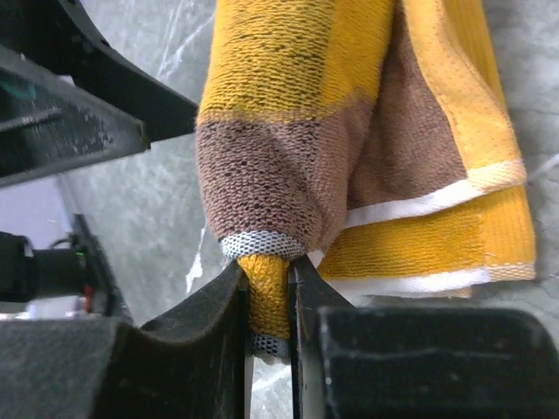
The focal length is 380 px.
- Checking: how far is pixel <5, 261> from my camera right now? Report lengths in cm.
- Around 42.6 cm.
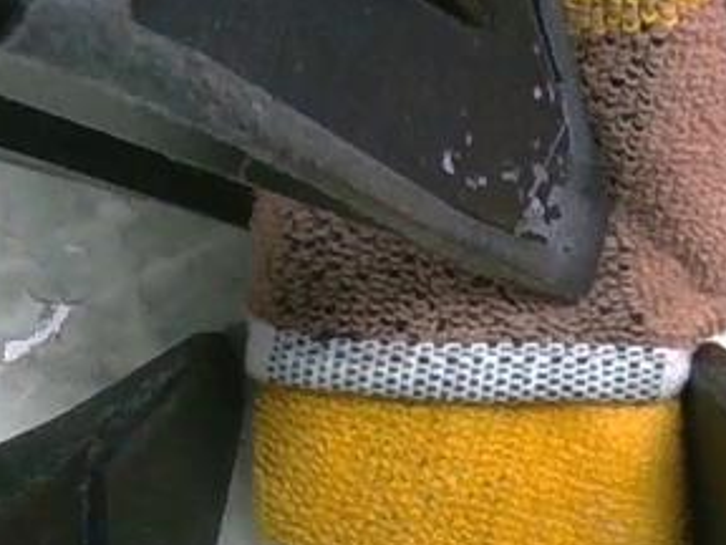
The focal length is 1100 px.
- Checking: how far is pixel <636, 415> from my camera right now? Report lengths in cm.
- Around 12.6 cm.
